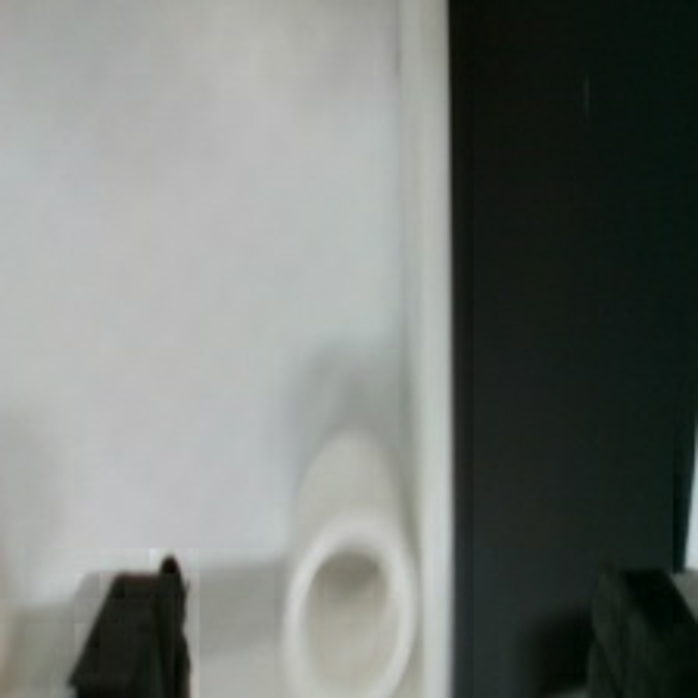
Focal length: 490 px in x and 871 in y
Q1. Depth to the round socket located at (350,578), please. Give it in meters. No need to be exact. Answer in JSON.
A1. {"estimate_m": 0.16}

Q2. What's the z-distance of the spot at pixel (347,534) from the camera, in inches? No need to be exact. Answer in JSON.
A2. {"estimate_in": 5}

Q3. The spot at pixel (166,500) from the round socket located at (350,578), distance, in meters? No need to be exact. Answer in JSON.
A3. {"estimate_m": 0.06}

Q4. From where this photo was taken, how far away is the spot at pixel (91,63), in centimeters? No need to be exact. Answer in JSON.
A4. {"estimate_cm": 13}

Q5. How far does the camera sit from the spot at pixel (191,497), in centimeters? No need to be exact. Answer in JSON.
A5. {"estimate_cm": 15}

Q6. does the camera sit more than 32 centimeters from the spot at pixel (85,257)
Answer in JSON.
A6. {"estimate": false}

